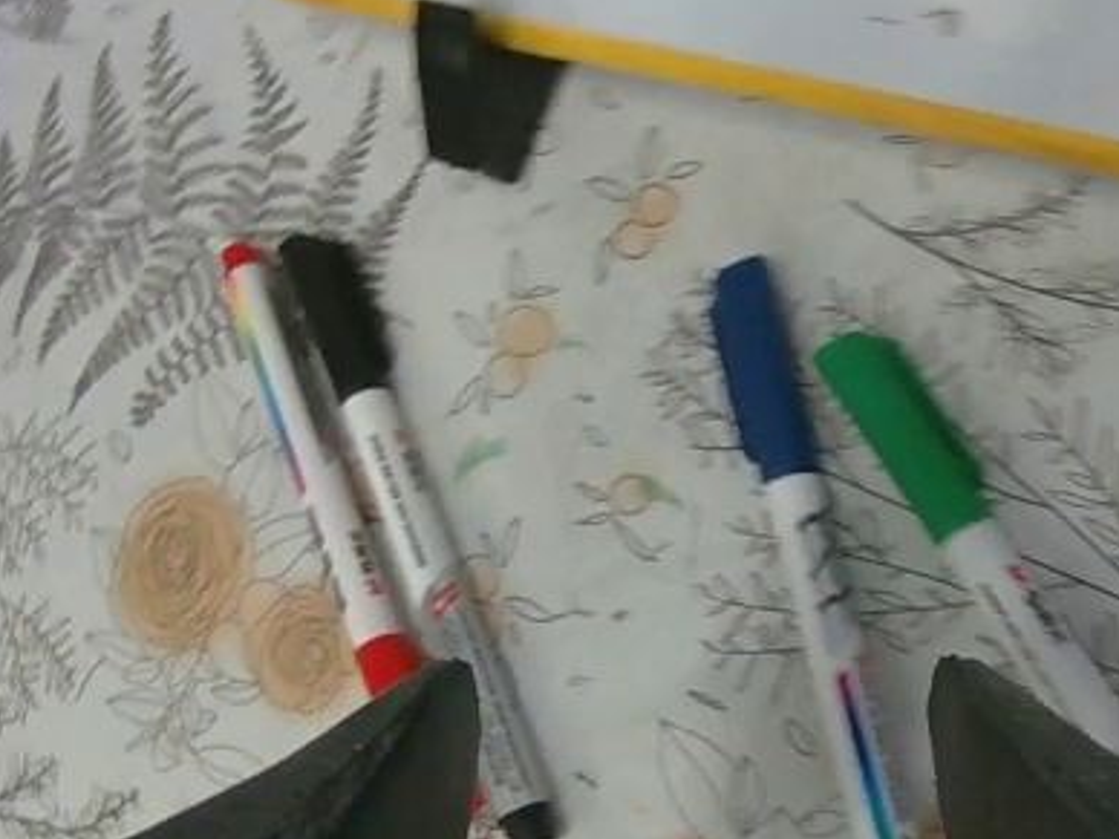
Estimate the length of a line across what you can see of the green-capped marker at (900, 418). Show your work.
Actual size ≈ 4.0 cm
Edges: (844, 335), (972, 524)
Size in the image = sqrt((972 - 844)^2 + (524 - 335)^2) = 228 px
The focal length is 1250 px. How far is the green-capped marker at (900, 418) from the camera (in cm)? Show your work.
Depth = focal length * actual size / size in the image = 1250 * 4.0 / 228 = 21.9 cm
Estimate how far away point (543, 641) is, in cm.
24.4
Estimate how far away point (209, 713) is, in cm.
27.2
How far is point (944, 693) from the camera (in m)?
0.145
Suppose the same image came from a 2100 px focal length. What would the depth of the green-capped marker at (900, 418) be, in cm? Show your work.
Depth = focal length * actual size / size in the image = 2100 * 4.0 / 228 = 36.8 cm
